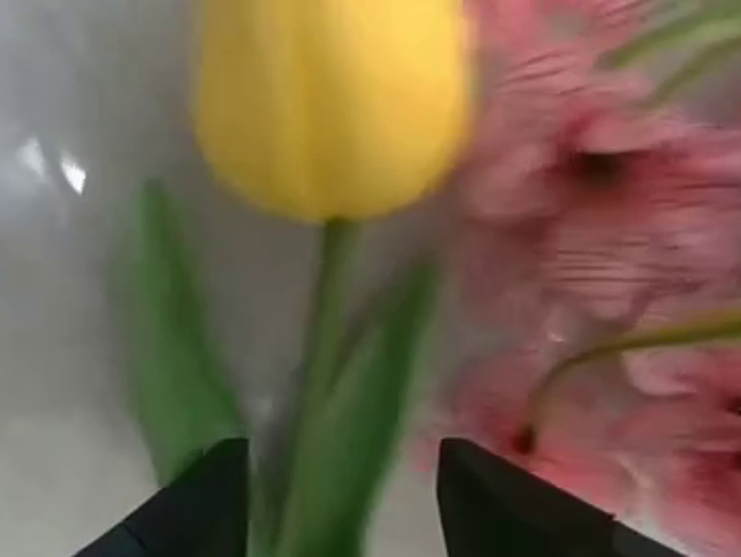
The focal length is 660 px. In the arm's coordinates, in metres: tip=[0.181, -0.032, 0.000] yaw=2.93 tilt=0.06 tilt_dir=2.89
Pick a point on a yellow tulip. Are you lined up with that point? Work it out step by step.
Yellow tulip: pixel (331, 102)
Spot straight below the gripper: (352, 431)
Error right in the image ~ -0.007 m
Error up in the image ~ 0.058 m
Image right, in the arm's axes = (cos(yaw), sin(yaw)) = (cos(2.93), sin(2.93)) = (-0.978, 0.210)
Image up, in the arm's axes = (-sin(yaw), cos(yaw)) = (-0.210, -0.978)
Move = error right * image right + error up * image up = -0.007 * (-0.978, 0.210) + 0.058 * (-0.210, -0.978) = (-0.005, -0.058) m
New position = tip + move = (0.181, -0.032) + (-0.005, -0.058) = (0.176, -0.090) m
Distance to move = sqrt((-0.005)**2 + (-0.058)**2) = 0.058 m
Lined up (within 0.02 m)? 0.058 >= 0.02, so no
